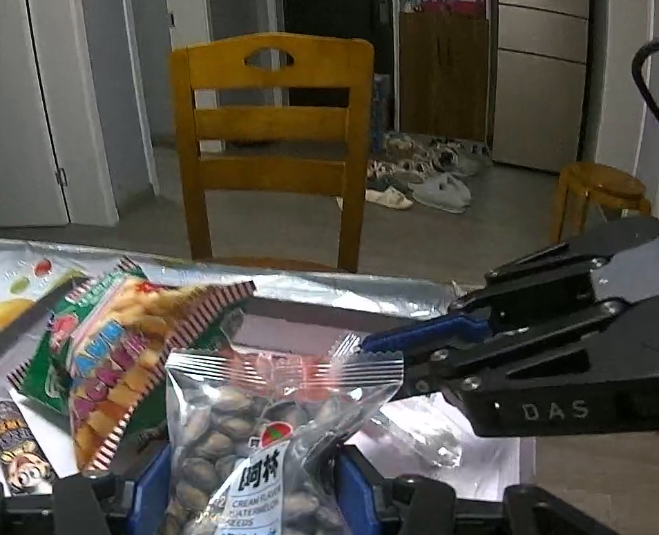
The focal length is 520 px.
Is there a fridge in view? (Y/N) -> Y.
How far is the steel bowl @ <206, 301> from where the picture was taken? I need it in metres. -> No steel bowl in view.
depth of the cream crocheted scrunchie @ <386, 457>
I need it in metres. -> Cream crocheted scrunchie not found.
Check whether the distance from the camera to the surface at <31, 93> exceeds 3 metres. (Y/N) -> N.
